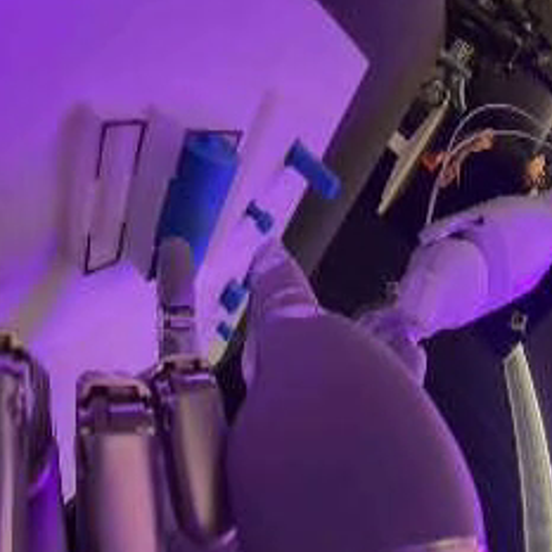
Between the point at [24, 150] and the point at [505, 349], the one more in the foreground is the point at [24, 150].
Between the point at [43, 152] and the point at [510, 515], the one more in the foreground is the point at [43, 152].
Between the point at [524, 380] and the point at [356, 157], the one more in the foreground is the point at [356, 157].
